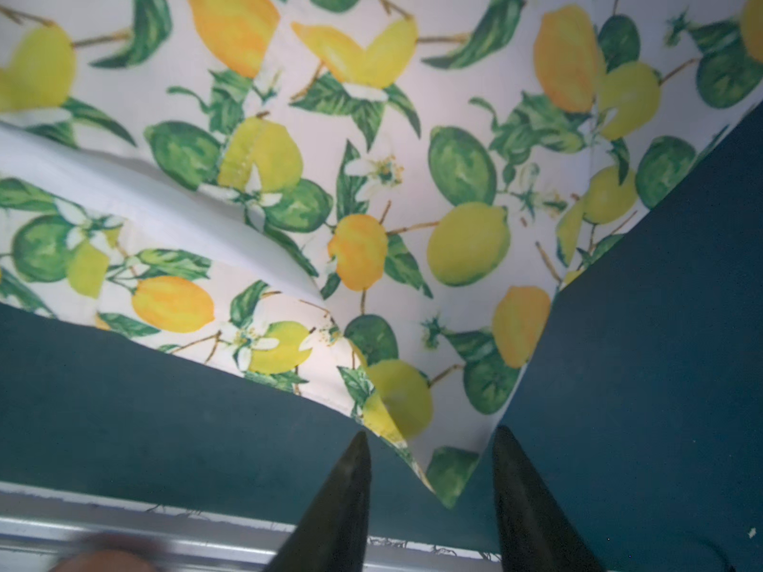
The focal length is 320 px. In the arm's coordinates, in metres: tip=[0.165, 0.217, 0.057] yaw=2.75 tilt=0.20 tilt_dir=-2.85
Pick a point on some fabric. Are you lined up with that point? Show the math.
Fabric: at (399, 205)
Going straight down, the gripper lands at: (404, 351)
Gap right in the image: about -0.001 m
Gap up in the image: about 0.060 m
Image right, in the arm's axes = (cos(yaw), sin(yaw)) = (cos(2.75), sin(2.75)) = (-0.924, 0.382)
Image up, in the arm's axes = (-sin(yaw), cos(yaw)) = (-0.382, -0.924)
Move = gap right * image right + gap up * image up = -0.001 * (-0.924, 0.382) + 0.060 * (-0.382, -0.924) = (-0.022, -0.056) m
Target = tip + move = (0.165, 0.217) + (-0.022, -0.056) = (0.143, 0.161) m
Length of the move = sqrt((-0.022)^2 + (-0.056)^2) = 0.060 m
Lined up (within 0.02 m)? 0.060 >= 0.02, so no
